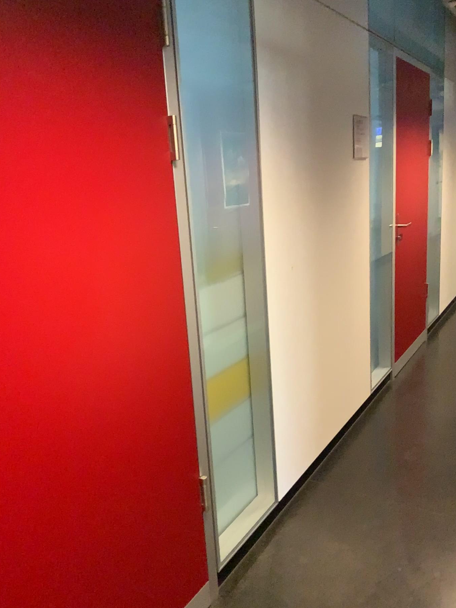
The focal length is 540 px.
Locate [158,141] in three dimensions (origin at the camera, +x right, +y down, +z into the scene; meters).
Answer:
(-0.19, -0.45, 1.48)

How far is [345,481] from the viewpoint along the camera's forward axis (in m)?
2.55

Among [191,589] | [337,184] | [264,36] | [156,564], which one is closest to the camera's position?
[156,564]

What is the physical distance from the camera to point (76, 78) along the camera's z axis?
123cm

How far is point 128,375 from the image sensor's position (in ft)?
4.78

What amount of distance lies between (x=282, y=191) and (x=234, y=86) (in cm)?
45

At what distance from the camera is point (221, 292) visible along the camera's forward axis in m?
2.03

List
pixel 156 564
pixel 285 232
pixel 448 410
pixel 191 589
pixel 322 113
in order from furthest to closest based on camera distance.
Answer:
pixel 448 410
pixel 322 113
pixel 285 232
pixel 191 589
pixel 156 564

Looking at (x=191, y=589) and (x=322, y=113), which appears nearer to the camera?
(x=191, y=589)

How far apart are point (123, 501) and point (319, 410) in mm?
1416

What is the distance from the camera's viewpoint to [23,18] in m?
1.10

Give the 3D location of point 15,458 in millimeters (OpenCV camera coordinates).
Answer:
(-460, 335, 1165)

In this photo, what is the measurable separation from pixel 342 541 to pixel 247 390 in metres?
0.70

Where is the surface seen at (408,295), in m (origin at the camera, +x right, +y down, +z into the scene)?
(1.35, -0.07, 4.02)

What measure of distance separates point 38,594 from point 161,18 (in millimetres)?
1483

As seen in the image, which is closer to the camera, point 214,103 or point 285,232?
point 214,103

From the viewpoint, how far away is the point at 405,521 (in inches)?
87.5

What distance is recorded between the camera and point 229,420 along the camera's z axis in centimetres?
215

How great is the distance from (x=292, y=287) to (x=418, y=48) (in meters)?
2.46

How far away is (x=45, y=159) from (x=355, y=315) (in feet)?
7.29

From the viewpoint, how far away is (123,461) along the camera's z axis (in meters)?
1.46

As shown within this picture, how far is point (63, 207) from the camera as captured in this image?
4.01 ft

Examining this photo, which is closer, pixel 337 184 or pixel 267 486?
pixel 267 486
